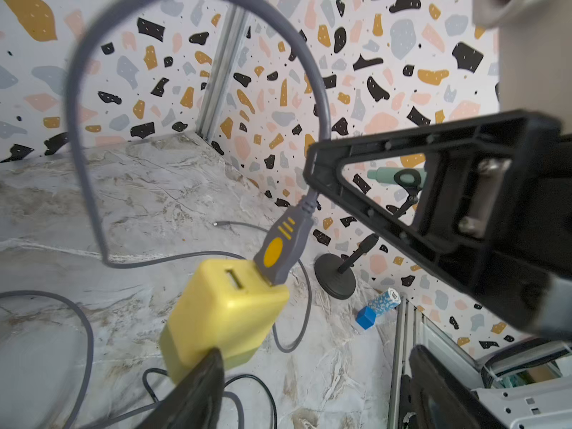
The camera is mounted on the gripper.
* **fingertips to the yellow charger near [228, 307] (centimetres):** 4
